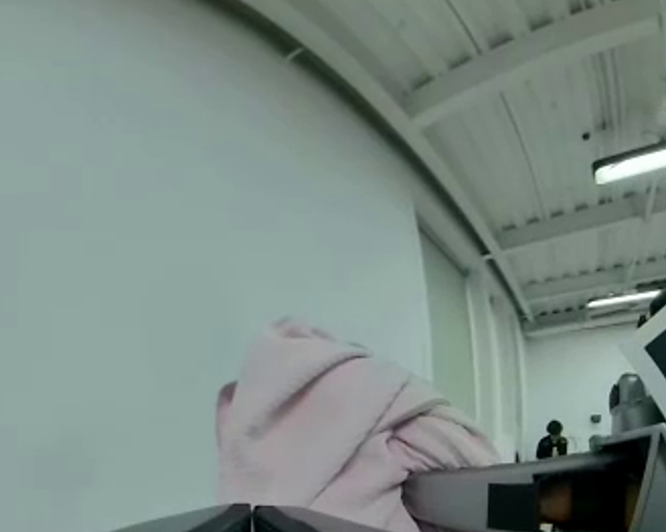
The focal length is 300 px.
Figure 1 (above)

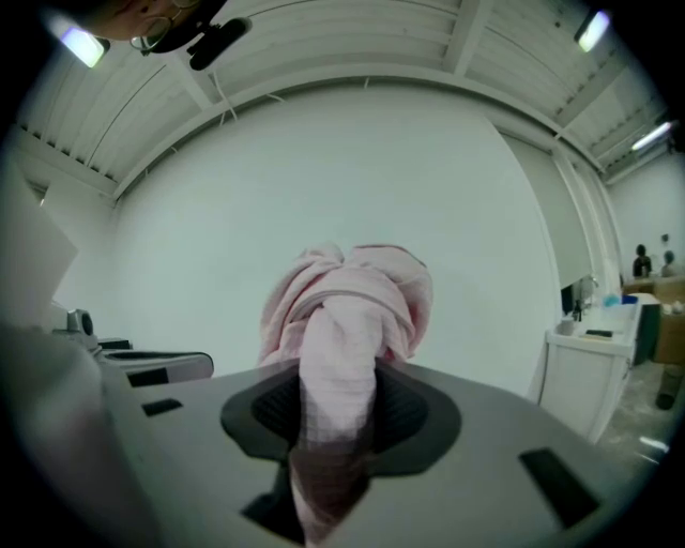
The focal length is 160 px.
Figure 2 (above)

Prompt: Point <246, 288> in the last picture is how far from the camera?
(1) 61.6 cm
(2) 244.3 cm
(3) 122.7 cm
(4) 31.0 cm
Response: 1

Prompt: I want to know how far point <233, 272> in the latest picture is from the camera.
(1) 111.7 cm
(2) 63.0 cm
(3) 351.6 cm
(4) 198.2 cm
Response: 2

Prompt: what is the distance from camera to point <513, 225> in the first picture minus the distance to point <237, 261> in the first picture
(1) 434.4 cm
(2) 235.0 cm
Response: 2

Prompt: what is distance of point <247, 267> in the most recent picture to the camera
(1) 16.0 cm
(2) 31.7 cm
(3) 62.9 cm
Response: 3

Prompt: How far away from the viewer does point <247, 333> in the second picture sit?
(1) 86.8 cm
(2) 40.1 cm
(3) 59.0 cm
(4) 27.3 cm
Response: 3

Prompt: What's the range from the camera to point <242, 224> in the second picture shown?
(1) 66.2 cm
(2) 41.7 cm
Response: 1

